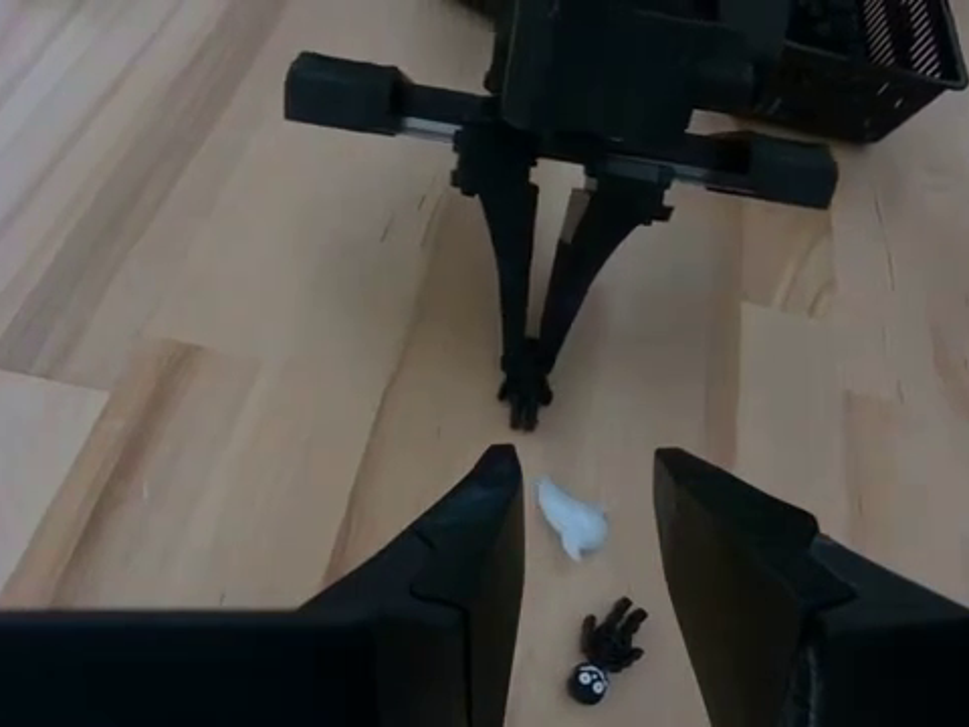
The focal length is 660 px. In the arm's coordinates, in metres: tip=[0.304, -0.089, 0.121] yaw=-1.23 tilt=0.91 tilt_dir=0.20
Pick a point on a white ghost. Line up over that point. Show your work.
White ghost: pixel (576, 517)
Spot straight below the gripper: (509, 627)
Gap right in the picture ≈ 0.021 m
Gap up in the picture ≈ 0.036 m
Picture right, in the arm's axes = (cos(yaw), sin(yaw)) = (cos(-1.23), sin(-1.23)) = (0.334, -0.942)
Picture up, in the arm's axes = (-sin(yaw), cos(yaw)) = (0.942, 0.334)
Move = gap right × picture right + gap up × picture up = 0.021 × (0.334, -0.942) + 0.036 × (0.942, 0.334) = (0.041, -0.008) m
Target = tip + move = (0.304, -0.089) + (0.041, -0.008) = (0.345, -0.097) m
Distance to move = √(0.041² + (-0.008)²) = 0.042 m
Lined up already (within 0.02 m)? 0.042 ≥ 0.02, so no
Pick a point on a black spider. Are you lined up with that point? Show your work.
Black spider: pixel (608, 647)
Spot straight below the gripper: (509, 627)
Gap right in the picture ≈ 0.031 m
Gap up in the picture ≈ -0.007 m
Picture right, in the arm's axes = (cos(yaw), sin(yaw)) = (cos(-1.23), sin(-1.23)) = (0.334, -0.942)
Picture up, in the arm's axes = (-sin(yaw), cos(yaw)) = (0.942, 0.334)
Move = gap right × picture right + gap up × picture up = 0.031 × (0.334, -0.942) + (-0.007) × (0.942, 0.334) = (0.004, -0.032) m
Target = tip + move = (0.304, -0.089) + (0.004, -0.032) = (0.308, -0.121) m
Distance to move = √(0.004² + (-0.032)²) = 0.032 m
Lined up (within 0.02 m)? 0.032 ≥ 0.02, so no
